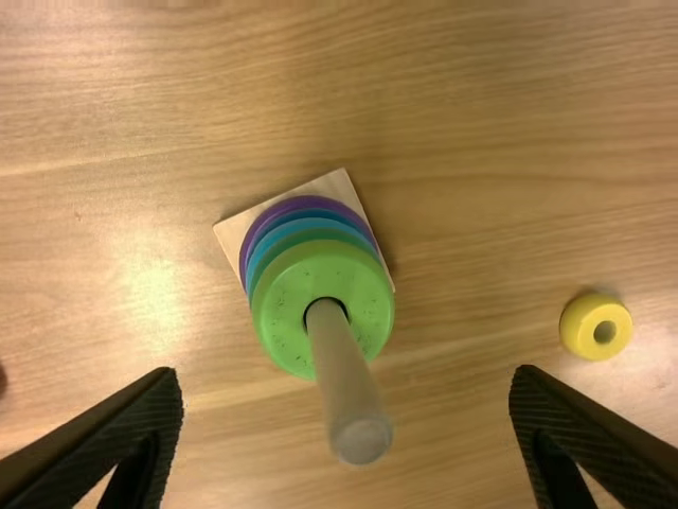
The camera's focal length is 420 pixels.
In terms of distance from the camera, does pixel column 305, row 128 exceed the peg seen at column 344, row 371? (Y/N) Y
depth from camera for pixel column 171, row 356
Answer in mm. It's 266 millimeters away.
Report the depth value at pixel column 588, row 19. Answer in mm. Close to 259 millimeters.
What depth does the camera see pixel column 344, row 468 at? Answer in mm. Roughly 303 millimeters from the viewpoint.
